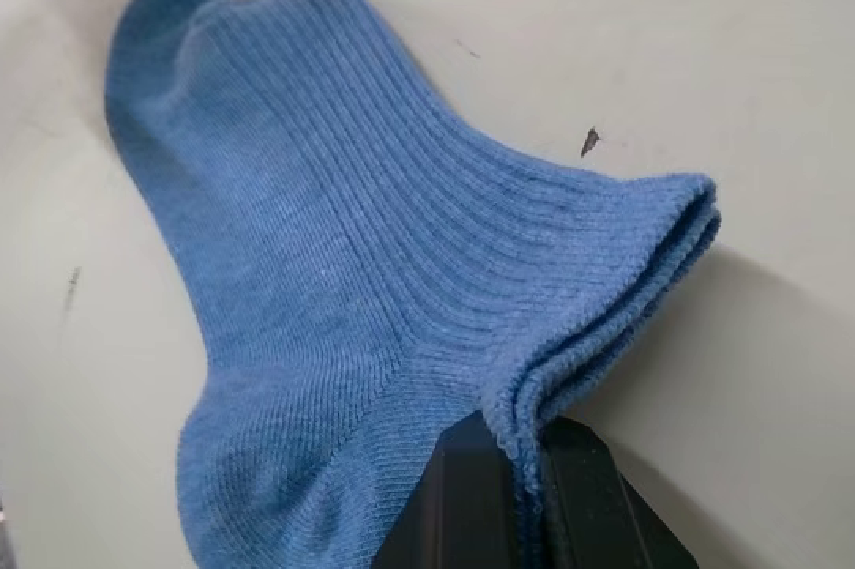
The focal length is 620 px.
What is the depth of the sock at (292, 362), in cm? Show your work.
Real size ≈ 10.0 cm
Edges: (191, 552), (436, 93)
Size in the image = sqrt((436 - 191)^2 + (552 - 93)^2) = 520 px
Depth = focal length * real size / size in the image = 620 * 10.0 / 520 = 11.9 cm
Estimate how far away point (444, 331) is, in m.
0.107
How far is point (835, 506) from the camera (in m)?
0.091
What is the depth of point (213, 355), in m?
0.135
